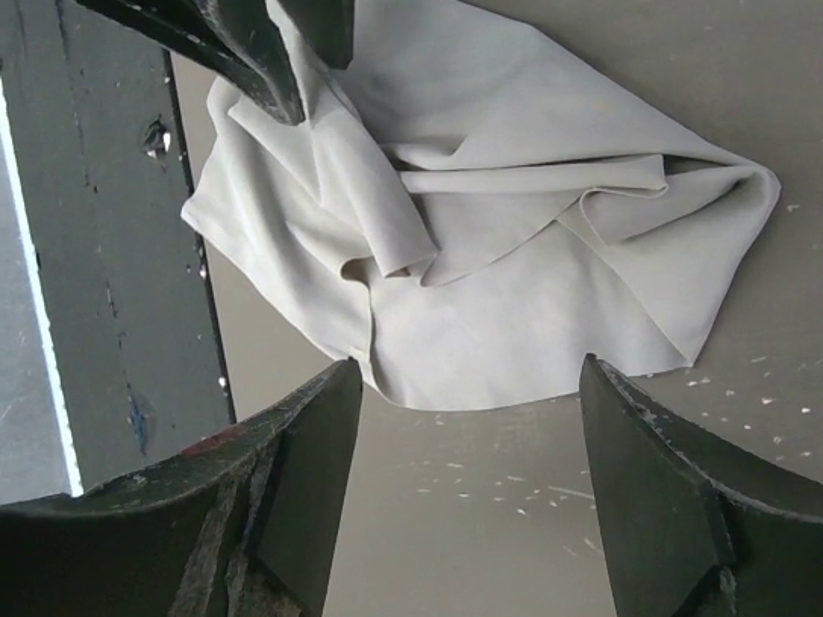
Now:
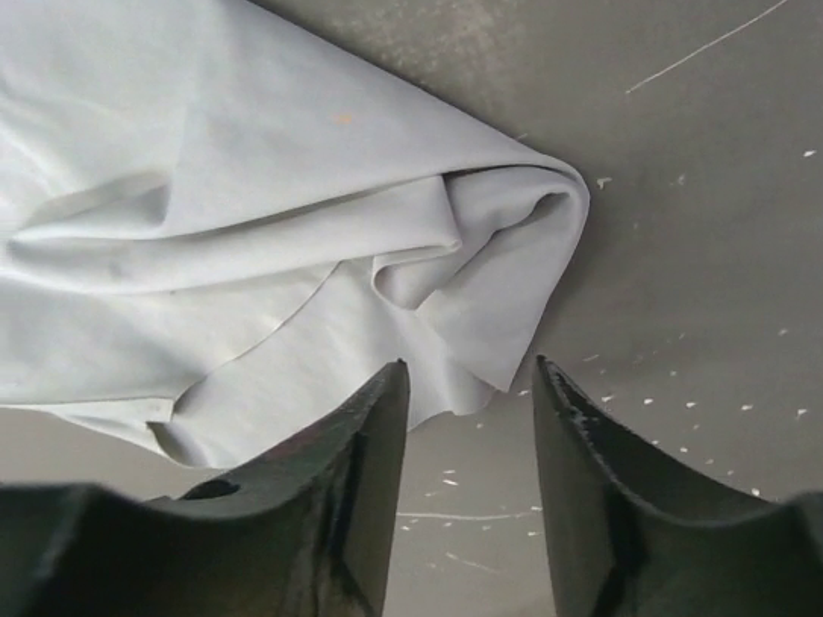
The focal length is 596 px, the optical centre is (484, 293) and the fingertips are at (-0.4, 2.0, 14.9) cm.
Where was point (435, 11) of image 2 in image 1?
[683, 71]
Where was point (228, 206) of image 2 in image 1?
[502, 150]
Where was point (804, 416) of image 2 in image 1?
out of view
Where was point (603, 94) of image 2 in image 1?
[802, 141]
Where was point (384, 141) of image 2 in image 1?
[626, 126]
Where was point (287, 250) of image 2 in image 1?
[533, 180]
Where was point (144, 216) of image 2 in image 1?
[443, 150]
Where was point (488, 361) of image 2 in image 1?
[675, 321]
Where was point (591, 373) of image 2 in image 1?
[756, 374]
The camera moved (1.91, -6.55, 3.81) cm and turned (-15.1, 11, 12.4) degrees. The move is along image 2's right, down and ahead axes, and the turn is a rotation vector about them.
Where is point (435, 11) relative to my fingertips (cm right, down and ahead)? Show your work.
In image 1: (683, 71)
Lens distortion: small
Corrected for the turn = (683, 71) rotated by (15.1, -11, -12.4) degrees = (508, -150)
Disparity in y = -150 - 11 = -161 px
Pixels from centre = -150 - 293 = -443 px
Depth = (focal length * move down - pixels from centre * move ahead) / disparity = (596 * (-6.55) - (-443) * 3.81) / (-161) = (-3903.8 - (-1687.83)) / (-161) = -2215.97 / (-161) = 13.8 cm
Right of the camera = (x - centre x) * depth / focal length = (435 - 484) * 13.8 / 596 = -1.1 cm
Down from the camera = (y - centre y) * depth / focal length = (11 - 293) * 13.8 / 596 = -6.5 cm
From the fingertips = (right, down, depth) - fingertips = (-1.1, -6.5, 13.8) - (-0.4, 2.0, 14.9) = (-0.7, -8.5, -1.1) cm
Between the fingers? no
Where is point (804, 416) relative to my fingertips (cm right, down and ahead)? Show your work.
In image 1: out of view, so can't triangulate
Depth by eye ~ 16.7 cm
Right of the camera = (x - centre x) * depth / focal length = (804 - 484) * 16.7 / 596 = 9.0 cm
Down from the camera = (y - centre y) * depth / focal length = (416 - 293) * 16.7 / 596 = 3.4 cm
From the fingertips = (right, down, depth) - fingertips = (9.0, 3.4, 16.7) - (-0.4, 2.0, 14.9) = (9.4, 1.4, 1.8) cm
Between the fingers? no
